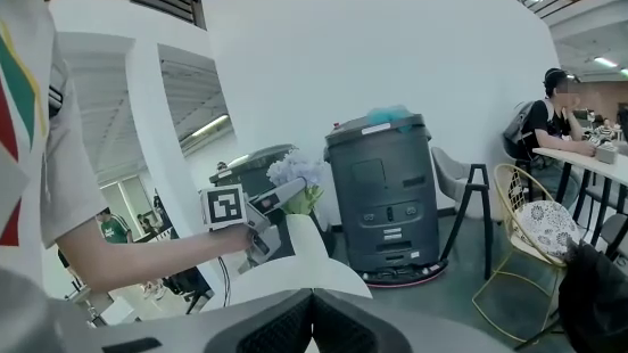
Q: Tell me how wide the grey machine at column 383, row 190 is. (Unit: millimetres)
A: 553 millimetres
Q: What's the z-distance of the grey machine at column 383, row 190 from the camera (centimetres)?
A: 86 centimetres
